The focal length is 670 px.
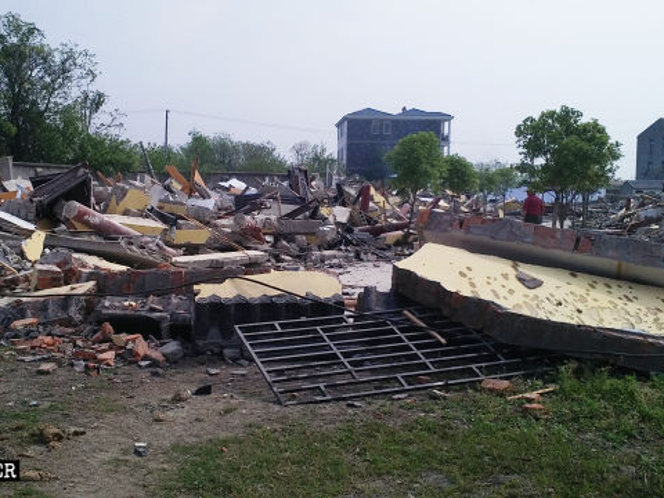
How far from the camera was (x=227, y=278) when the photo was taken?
707 cm

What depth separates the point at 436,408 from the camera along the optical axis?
487 centimetres

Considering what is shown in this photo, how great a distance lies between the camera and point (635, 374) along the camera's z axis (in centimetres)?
573

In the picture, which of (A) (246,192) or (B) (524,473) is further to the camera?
(A) (246,192)

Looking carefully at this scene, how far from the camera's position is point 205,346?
6476 millimetres

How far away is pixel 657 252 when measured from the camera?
6728 millimetres

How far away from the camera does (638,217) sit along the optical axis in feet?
78.8

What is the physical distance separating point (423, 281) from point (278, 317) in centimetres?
147

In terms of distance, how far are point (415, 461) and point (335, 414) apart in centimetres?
98

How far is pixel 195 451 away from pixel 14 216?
8.11 meters

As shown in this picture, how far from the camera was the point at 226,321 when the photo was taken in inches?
257

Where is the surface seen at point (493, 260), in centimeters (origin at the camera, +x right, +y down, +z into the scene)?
(165, 12, 699)

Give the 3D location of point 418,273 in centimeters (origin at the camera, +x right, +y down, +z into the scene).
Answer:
(84, 24, 662)

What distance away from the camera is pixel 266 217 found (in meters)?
13.9

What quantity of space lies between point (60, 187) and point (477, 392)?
896cm

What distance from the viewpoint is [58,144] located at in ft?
91.9

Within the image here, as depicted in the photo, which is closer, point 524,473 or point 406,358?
point 524,473

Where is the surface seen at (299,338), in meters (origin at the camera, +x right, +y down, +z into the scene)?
(-0.30, 0.82, 6.17)

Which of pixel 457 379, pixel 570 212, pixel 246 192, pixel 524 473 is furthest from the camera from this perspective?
pixel 570 212

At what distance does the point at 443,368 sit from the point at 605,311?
170 cm

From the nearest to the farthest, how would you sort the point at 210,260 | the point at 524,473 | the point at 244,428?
the point at 524,473
the point at 244,428
the point at 210,260

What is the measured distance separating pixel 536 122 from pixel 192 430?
55.3 feet

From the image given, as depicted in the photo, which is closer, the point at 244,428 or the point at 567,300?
the point at 244,428
